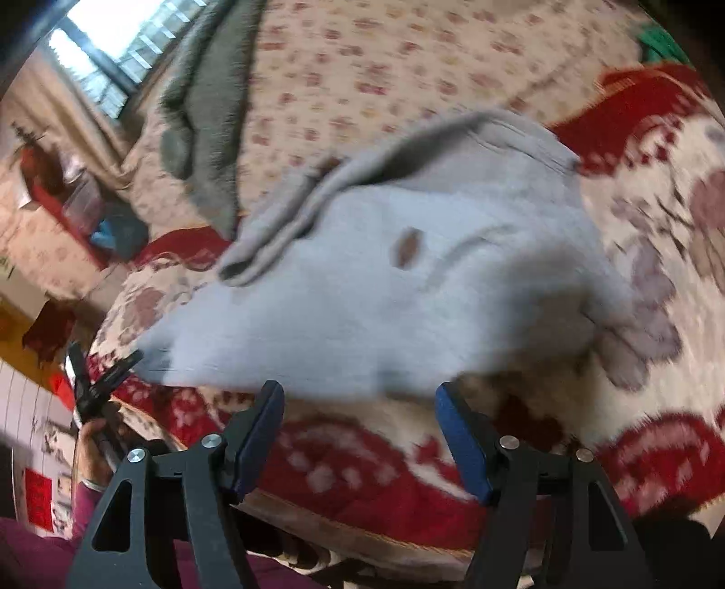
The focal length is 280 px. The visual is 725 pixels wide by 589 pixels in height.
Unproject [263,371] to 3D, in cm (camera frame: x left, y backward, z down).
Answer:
(10.0, -27.9, 6.2)

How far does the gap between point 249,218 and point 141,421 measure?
1.669 ft

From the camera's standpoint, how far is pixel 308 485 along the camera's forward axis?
0.207 metres

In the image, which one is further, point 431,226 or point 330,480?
point 431,226

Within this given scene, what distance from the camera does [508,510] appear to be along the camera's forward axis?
0.151ft

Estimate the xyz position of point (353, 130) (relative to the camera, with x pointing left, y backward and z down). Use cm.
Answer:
(0.9, -41.0, -31.7)

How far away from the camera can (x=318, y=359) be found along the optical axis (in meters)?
0.251

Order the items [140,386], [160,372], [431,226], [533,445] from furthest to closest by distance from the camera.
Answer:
[140,386] > [160,372] > [431,226] > [533,445]

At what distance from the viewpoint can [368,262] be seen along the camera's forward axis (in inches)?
10.49

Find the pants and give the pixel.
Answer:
(385, 281)

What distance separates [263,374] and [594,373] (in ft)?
0.979

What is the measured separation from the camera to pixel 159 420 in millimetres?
392

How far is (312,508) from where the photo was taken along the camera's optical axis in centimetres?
19.6

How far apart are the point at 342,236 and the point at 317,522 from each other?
301 mm

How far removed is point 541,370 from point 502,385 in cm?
3.0

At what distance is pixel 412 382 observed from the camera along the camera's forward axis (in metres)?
0.202

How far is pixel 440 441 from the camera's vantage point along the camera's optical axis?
0.170 metres

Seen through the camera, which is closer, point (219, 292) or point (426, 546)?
point (426, 546)
